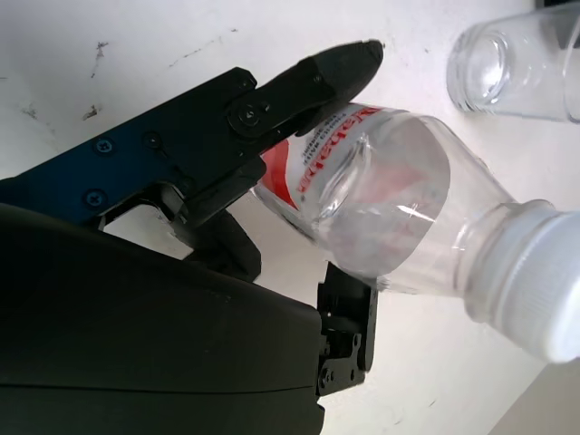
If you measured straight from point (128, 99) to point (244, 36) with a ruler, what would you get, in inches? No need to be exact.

Around 3 inches.

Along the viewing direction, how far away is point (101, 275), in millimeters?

Roughly 53 millimeters from the viewpoint.

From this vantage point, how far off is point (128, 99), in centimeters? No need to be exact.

Roughly 18 centimeters.

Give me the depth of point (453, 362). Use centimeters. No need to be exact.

It's 38 centimeters away.

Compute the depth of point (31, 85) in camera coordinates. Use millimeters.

Point (31, 85) sits about 161 millimeters away.

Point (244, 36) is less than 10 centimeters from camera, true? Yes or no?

No

